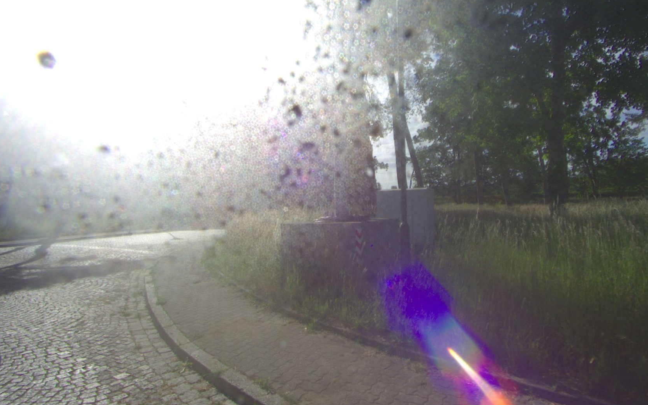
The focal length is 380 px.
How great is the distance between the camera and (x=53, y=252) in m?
13.6

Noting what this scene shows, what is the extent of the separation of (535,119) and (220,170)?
39.8m

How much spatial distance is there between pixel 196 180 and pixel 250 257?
4021cm

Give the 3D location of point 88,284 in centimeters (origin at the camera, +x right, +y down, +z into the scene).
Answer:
(-482, 162, 804)

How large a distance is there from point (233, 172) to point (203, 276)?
43661mm

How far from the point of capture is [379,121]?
9.91 m

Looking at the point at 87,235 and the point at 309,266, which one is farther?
the point at 87,235

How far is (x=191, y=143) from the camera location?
147ft

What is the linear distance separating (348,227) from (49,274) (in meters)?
8.02

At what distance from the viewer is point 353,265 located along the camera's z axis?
5110 millimetres

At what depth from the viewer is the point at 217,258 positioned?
339 inches

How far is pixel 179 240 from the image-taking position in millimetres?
17413

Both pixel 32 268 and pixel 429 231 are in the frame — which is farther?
pixel 32 268

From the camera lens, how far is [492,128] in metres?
15.8

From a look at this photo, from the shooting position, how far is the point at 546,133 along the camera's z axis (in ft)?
56.3

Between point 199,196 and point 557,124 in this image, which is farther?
point 199,196

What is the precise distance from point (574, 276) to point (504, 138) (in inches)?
554

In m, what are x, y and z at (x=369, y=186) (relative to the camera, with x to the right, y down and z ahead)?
(1.52, -0.49, 12.49)

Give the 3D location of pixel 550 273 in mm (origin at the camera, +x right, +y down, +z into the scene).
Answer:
(2810, 841, 4616)

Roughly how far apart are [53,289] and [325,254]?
5623 mm

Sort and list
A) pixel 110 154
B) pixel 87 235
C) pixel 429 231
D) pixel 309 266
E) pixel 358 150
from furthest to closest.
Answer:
1. pixel 110 154
2. pixel 87 235
3. pixel 358 150
4. pixel 429 231
5. pixel 309 266

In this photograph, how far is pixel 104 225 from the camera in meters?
23.6

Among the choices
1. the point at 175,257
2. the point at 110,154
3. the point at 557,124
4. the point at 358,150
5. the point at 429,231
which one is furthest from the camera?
the point at 110,154
